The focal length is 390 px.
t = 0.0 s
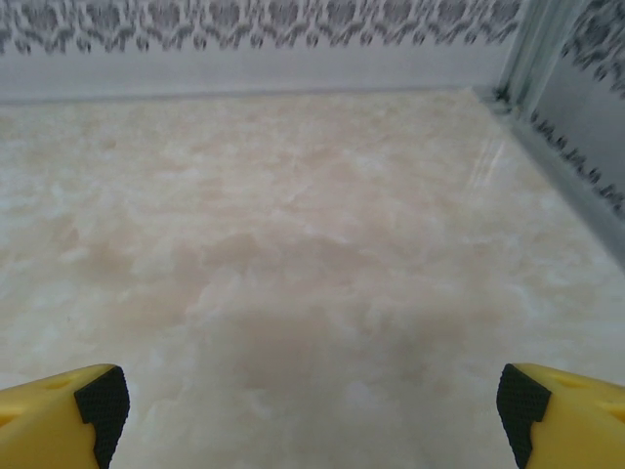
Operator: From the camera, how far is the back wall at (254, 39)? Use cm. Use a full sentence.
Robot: Along the camera's viewing axis, the back wall at (254, 39) is 41.0 centimeters out.
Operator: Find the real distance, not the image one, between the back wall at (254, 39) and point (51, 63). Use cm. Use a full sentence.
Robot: Between the back wall at (254, 39) and point (51, 63), the distance is 21.8 centimeters.
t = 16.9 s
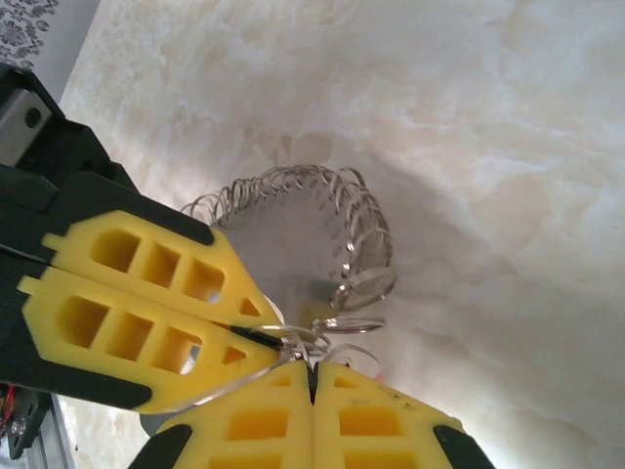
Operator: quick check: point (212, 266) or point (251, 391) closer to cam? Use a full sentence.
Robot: Of point (212, 266) and point (251, 391), the lower depth value goes to point (251, 391).
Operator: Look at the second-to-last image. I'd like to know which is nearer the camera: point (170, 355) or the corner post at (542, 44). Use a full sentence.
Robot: Between point (170, 355) and the corner post at (542, 44), the lens is nearest to point (170, 355).
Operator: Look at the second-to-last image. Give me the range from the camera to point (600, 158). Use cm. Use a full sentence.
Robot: Point (600, 158) lies at roughly 36.9 centimeters from the camera.
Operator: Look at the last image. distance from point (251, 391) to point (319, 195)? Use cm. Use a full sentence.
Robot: Going straight from point (251, 391) to point (319, 195) covers 9.2 centimeters.
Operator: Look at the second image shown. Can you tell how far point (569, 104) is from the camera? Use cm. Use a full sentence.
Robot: Point (569, 104) sits 12.2 centimeters from the camera.
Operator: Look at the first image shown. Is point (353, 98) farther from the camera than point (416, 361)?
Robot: yes
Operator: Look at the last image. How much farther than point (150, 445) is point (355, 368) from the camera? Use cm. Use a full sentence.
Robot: Point (355, 368) is more remote from the camera than point (150, 445) by 9.3 centimeters.
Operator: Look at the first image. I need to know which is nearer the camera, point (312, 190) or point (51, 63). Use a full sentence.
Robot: Looking at point (312, 190) and point (51, 63), the camera sits closer to point (312, 190).
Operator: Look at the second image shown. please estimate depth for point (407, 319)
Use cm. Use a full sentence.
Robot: The range from the camera to point (407, 319) is 14.2 centimeters.
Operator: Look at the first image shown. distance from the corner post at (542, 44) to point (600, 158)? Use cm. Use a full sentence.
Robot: The distance of the corner post at (542, 44) from point (600, 158) is about 14.8 centimeters.
